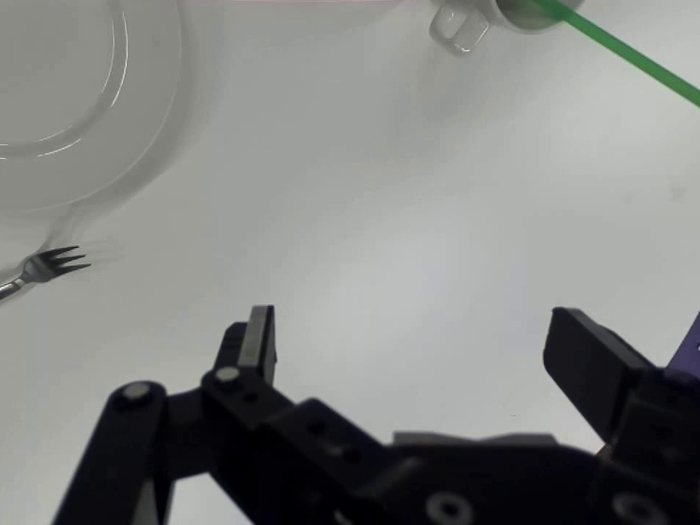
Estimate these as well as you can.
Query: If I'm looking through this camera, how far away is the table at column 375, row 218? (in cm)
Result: 50.3 centimetres
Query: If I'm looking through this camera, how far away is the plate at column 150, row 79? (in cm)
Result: 36.1 centimetres
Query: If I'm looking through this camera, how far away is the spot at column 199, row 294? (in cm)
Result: 46.9 centimetres
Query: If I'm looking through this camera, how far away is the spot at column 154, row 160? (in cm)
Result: 40.0 centimetres
